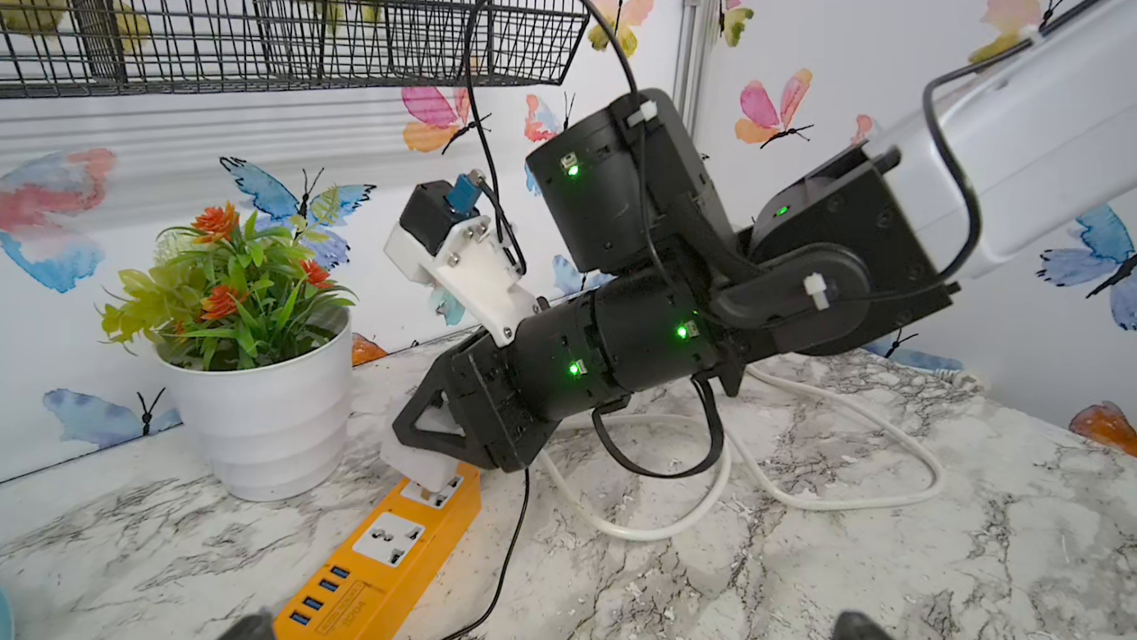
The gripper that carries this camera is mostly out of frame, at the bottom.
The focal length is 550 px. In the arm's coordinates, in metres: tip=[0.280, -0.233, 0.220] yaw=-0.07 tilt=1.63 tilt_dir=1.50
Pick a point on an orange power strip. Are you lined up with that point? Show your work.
Orange power strip: pixel (335, 628)
Going straight down, the gripper lands: below the picture
Error right in the picture: about -0.099 m
Error up in the picture: about 0.138 m
Picture right, in the arm's axes = (cos(yaw), sin(yaw)) = (cos(-0.07), sin(-0.07)) = (0.998, -0.070)
Picture up, in the arm's axes = (-sin(yaw), cos(yaw)) = (0.070, 0.998)
Move = error right * picture right + error up * picture up = -0.099 * (0.998, -0.070) + 0.138 * (0.070, 0.998) = (-0.089, 0.145) m
Target = tip + move = (0.280, -0.233) + (-0.089, 0.145) = (0.191, -0.088) m
Length of the move = sqrt((-0.089)^2 + 0.145^2) = 0.170 m
Lined up (within 0.02 m)? 0.170 >= 0.02, so no
